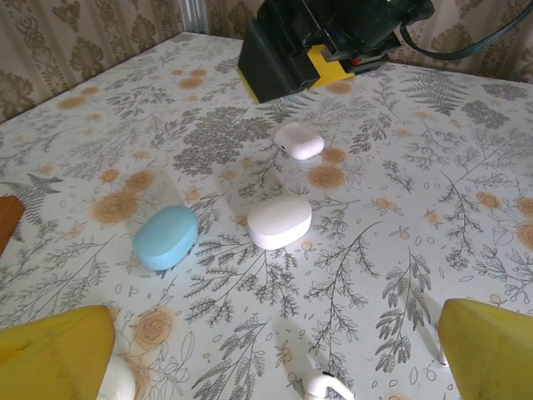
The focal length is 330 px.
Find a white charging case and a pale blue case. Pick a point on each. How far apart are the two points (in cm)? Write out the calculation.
White charging case: at (280, 220), depth ≈ 27.6 cm
Pale blue case: at (165, 239), depth ≈ 26.2 cm
Offset across the image ≈ 9.4 cm
Depth offset = 27.6 - 26.2 = 1.4 cm
Total distance = sqrt(offset across the image^2 + depth offset^2) = sqrt(9.4^2 + 1.4^2) = 9.5 cm
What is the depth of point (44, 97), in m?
0.507
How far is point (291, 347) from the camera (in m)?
0.223
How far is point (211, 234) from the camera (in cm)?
29.8
